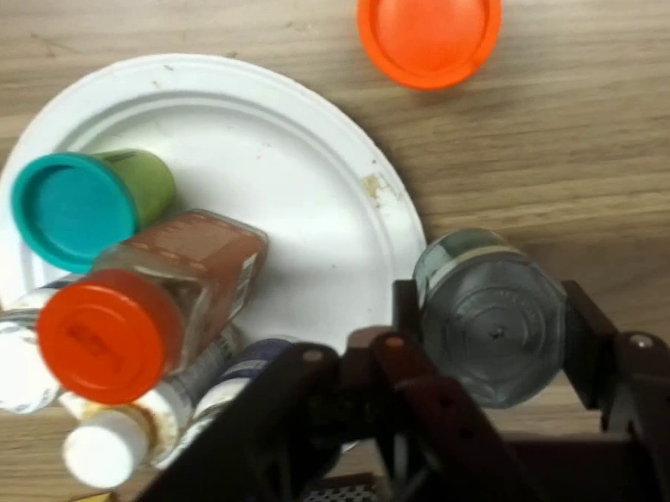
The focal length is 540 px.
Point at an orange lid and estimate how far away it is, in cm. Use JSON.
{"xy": [430, 10], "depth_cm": 19.2}
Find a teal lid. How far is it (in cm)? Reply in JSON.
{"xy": [72, 198], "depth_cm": 22.1}
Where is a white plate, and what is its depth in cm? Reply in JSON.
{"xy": [275, 164], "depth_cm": 26.2}
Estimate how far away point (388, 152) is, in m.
0.258
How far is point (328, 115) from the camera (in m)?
0.234
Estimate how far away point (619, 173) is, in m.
0.251
